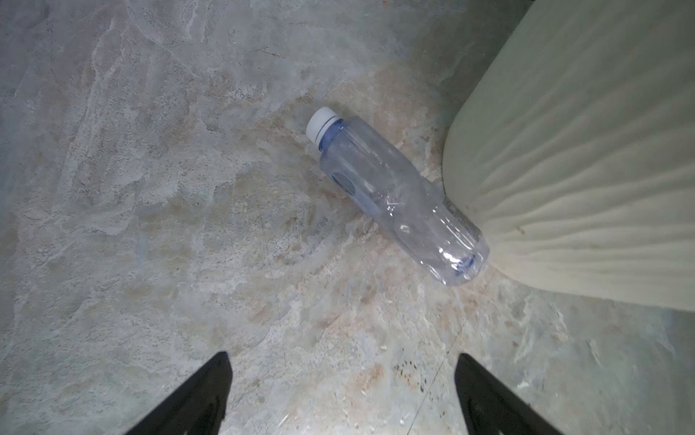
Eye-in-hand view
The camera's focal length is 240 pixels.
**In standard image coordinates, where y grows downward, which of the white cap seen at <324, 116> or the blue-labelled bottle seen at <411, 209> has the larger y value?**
the blue-labelled bottle

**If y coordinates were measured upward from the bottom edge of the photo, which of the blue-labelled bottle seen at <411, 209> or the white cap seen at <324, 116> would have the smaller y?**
the blue-labelled bottle

